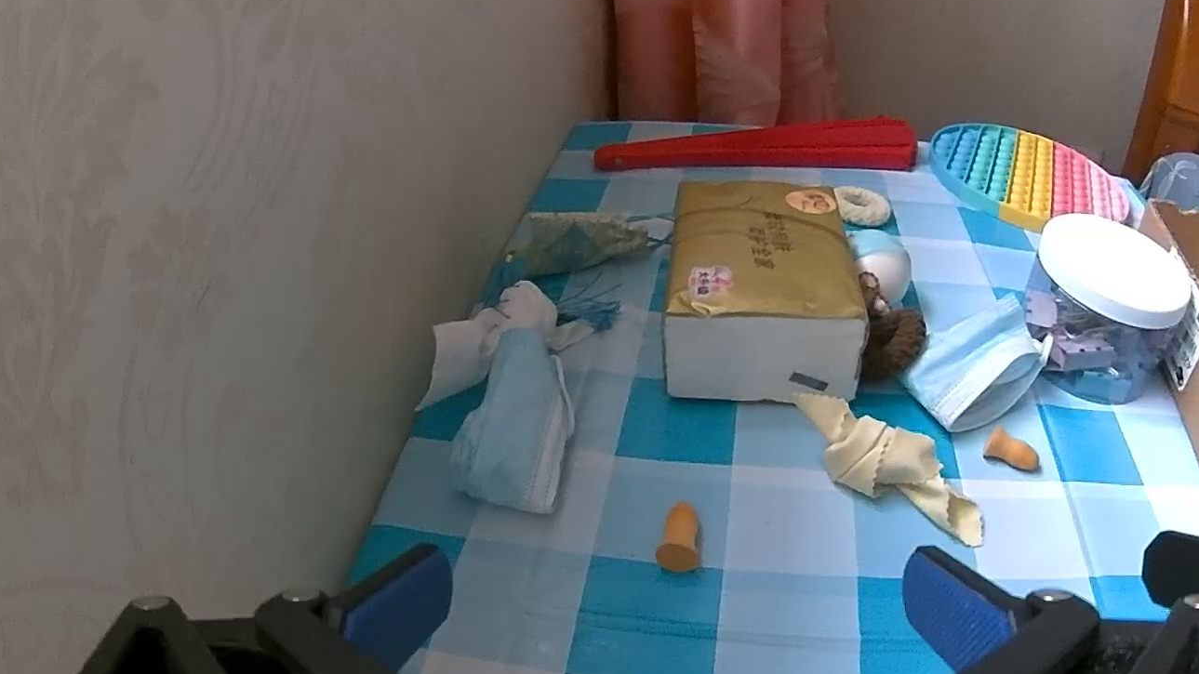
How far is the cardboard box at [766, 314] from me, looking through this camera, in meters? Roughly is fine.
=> 0.32 m
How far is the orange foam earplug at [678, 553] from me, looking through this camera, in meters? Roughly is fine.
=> 0.28 m
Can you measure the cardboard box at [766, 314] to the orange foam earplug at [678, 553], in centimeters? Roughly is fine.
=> 12 cm
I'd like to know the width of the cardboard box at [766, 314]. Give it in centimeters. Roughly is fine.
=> 9 cm
